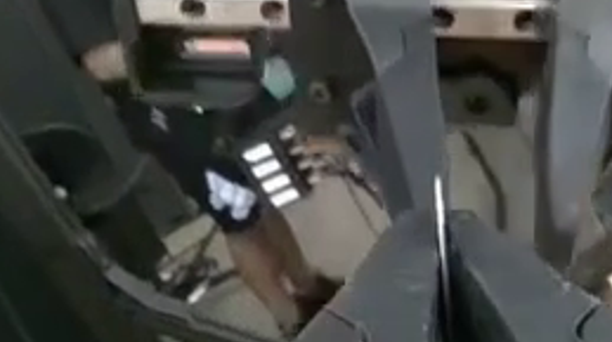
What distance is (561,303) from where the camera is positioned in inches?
2.95

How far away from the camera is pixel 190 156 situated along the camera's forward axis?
2.18 metres

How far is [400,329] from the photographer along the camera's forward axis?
71 millimetres

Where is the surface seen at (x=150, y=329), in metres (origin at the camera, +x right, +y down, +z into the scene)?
(-0.129, 0.132, 0.670)

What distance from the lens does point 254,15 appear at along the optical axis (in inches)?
7.39

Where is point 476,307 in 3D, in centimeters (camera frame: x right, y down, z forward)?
(1.9, 1.5, 8.4)

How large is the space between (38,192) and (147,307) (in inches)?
5.11

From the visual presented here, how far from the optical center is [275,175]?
6.193 feet

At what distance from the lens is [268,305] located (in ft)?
8.05

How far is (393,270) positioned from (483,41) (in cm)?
10.3

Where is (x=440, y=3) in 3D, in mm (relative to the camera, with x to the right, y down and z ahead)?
(31, -38, 171)

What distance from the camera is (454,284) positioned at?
3.61 inches

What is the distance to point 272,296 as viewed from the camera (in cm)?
241.4

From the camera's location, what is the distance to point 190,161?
2.19 m
